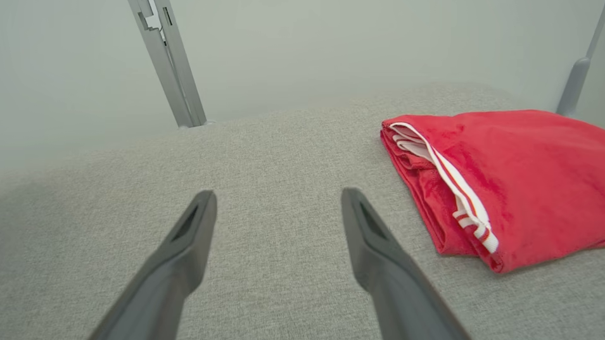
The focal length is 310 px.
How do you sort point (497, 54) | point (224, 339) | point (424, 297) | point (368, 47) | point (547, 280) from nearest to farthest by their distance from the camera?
point (424, 297)
point (224, 339)
point (547, 280)
point (368, 47)
point (497, 54)

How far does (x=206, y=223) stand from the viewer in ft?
0.291

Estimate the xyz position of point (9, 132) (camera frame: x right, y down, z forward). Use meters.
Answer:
(-0.735, -0.095, 0.695)

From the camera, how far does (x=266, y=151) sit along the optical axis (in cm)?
36.8

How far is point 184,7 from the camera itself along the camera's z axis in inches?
24.44

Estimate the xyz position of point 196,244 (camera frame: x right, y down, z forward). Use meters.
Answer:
(-0.028, 0.020, 0.080)

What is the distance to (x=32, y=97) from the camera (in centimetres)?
65.9

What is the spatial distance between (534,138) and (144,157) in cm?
42.1

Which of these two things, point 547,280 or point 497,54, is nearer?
point 547,280

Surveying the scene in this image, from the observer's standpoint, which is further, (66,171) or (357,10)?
(357,10)

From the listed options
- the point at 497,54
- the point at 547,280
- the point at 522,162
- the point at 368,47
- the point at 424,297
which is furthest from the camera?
the point at 497,54

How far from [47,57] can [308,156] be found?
66.8 centimetres

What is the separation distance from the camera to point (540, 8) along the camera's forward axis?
74.3 centimetres

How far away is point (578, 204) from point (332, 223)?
179mm

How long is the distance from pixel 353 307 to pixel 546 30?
879mm

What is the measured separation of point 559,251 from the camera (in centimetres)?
22.6

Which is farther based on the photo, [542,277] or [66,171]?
[66,171]

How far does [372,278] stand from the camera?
3.34 inches

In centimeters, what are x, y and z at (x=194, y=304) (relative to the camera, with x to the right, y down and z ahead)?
(-7.7, 9.7, 21.5)

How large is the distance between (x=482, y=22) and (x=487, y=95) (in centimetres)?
39.7

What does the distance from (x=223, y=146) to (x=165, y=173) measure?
79 mm

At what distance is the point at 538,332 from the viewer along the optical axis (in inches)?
7.73

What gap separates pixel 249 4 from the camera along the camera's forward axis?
0.638m
